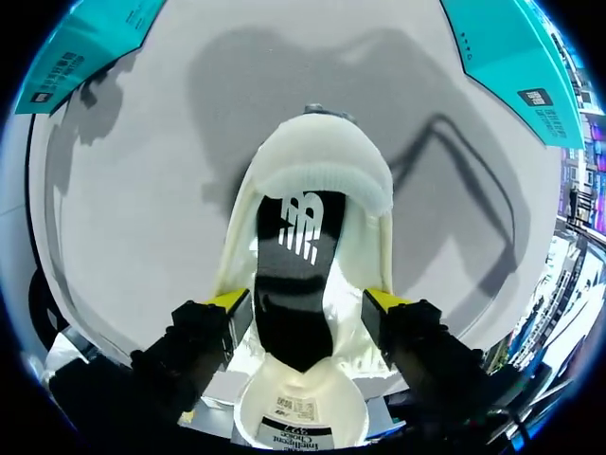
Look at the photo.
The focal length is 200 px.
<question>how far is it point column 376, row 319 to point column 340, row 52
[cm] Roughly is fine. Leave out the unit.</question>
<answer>21</answer>
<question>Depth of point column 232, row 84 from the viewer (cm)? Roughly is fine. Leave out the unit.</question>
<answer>14</answer>
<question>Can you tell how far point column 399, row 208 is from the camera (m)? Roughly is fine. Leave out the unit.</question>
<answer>0.18</answer>
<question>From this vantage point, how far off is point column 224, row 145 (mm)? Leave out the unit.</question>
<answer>157</answer>
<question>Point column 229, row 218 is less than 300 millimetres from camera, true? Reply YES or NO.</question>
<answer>YES</answer>
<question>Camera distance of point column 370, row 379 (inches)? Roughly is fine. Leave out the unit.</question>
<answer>10</answer>
